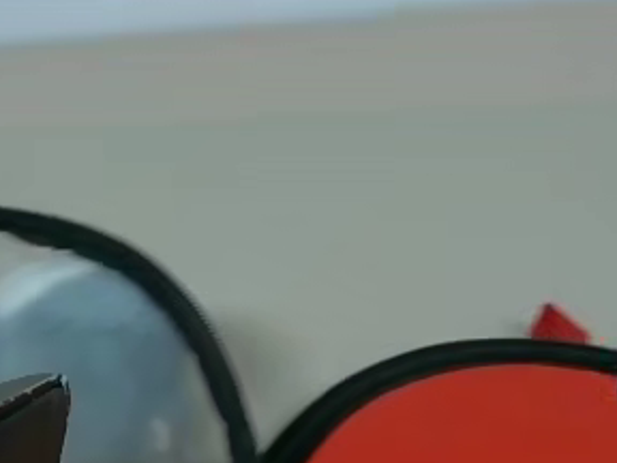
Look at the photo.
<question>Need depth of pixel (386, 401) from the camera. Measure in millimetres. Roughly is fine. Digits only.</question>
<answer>266</answer>
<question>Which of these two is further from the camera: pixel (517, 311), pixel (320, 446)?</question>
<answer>pixel (517, 311)</answer>
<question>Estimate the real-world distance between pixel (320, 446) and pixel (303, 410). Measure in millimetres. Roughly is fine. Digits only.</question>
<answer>14</answer>
